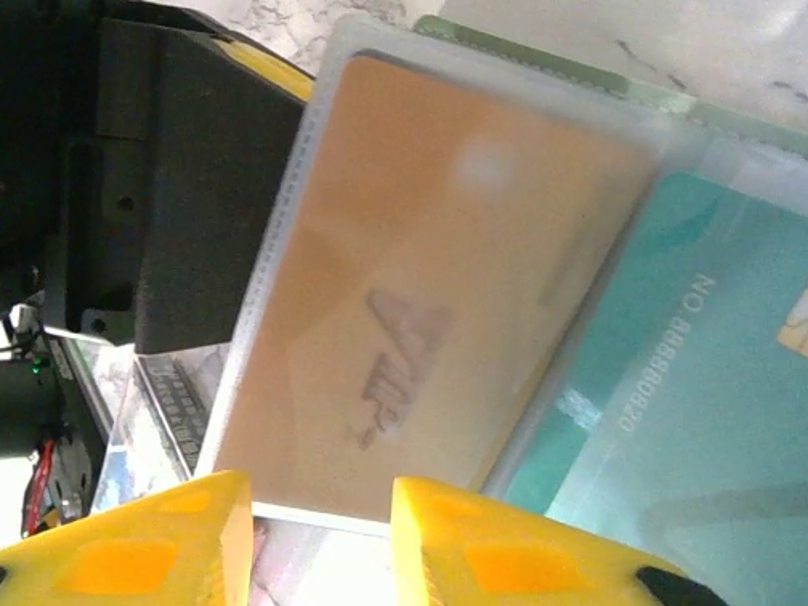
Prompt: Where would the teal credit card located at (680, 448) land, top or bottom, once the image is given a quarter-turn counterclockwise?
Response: top

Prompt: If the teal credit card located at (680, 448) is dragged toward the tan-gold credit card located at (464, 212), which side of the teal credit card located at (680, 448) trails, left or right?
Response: right

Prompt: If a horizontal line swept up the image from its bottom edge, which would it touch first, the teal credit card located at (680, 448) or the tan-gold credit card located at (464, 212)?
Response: the teal credit card

